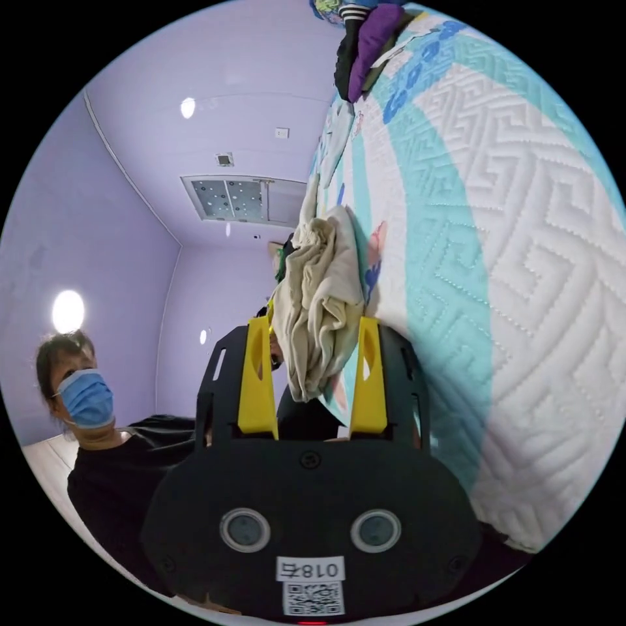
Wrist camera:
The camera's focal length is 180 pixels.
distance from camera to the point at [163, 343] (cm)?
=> Somewhere near 263.5cm.
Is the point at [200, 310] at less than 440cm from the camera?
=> yes
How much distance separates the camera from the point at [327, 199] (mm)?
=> Depth: 527mm.
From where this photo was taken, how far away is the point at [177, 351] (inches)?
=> Depth: 105.3in.
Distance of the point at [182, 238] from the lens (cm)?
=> The camera is 268.3cm from the point at [182, 238].
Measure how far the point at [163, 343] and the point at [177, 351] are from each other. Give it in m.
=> Around 0.324m.
